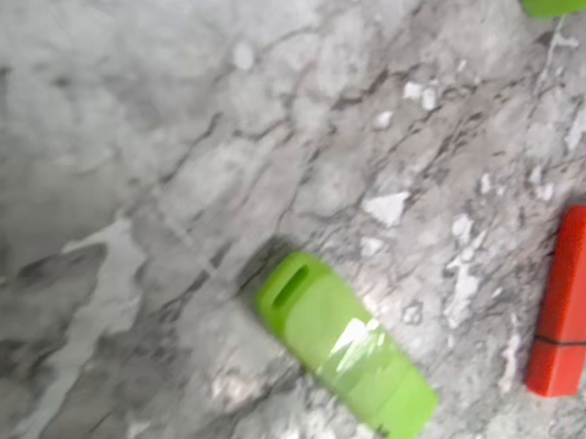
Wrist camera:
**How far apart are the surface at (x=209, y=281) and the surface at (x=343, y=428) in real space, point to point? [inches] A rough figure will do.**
2 in

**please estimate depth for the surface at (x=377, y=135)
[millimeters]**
111 mm

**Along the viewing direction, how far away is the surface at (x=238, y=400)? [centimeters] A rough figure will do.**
10 cm

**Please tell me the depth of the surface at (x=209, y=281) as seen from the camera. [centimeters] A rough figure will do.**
10 cm

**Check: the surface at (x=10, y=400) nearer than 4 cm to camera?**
No

